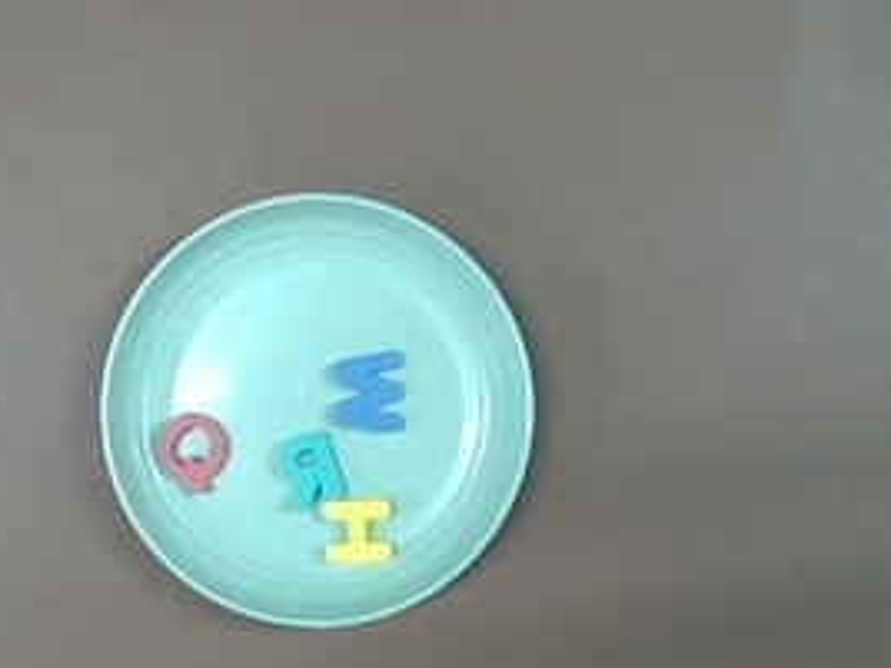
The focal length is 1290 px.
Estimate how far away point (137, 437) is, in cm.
60.9
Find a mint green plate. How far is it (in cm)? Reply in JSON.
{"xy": [287, 290], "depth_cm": 61.1}
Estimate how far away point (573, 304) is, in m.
0.613
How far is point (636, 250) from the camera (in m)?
0.610
